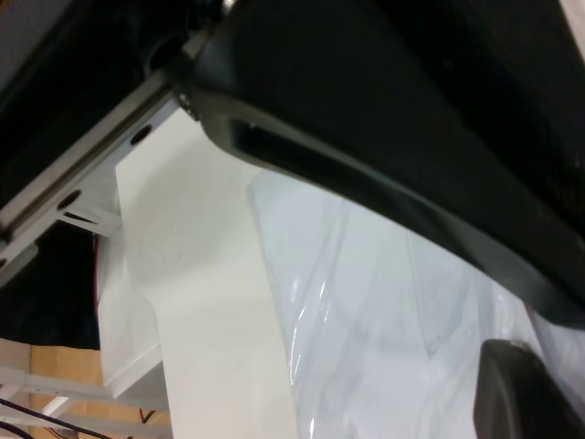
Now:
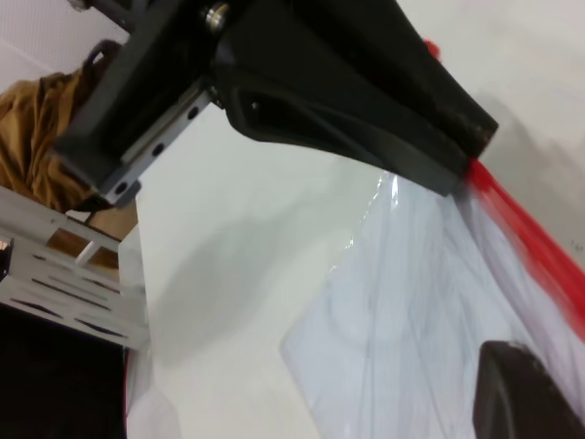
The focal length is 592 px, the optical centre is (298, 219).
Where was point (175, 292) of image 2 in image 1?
[151, 181]
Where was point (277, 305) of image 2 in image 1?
[271, 204]
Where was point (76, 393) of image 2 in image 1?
[45, 279]
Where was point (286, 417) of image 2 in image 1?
[280, 327]
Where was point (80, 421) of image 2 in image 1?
[50, 307]
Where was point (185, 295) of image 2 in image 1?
[164, 185]
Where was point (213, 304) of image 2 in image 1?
[195, 198]
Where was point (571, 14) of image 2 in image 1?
out of view
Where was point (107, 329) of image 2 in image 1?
[76, 214]
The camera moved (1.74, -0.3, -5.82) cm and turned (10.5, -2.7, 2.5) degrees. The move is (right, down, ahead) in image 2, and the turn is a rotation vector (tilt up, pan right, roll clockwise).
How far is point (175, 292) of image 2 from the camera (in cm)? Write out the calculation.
Same point in image 1: (151, 181)
Lens distortion: small
Without the rotation = (151, 181) rotated by (-10.5, 2.7, -2.5) degrees = (180, 296)
Disparity in x = 180 − 175 = 5 px, too small to triangulate
Depth by eye ≈ 56.8 cm
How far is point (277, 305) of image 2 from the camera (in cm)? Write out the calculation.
Same point in image 1: (271, 204)
Lens distortion: small
Without the rotation = (271, 204) rotated by (-10.5, 2.7, -2.5) degrees = (301, 314)
Disparity in x = 301 − 277 = 24 px
Pixels from centre = 301 − 298 = 3 px
Depth = (focal length × move right − pixels from centre × move ahead) / disparity = (592 × 1.74 − 3 × (-5.82)) / 24 = (1030.08 − (-17.46)) / 24 = 1047.54 / 24 = 43.6 cm
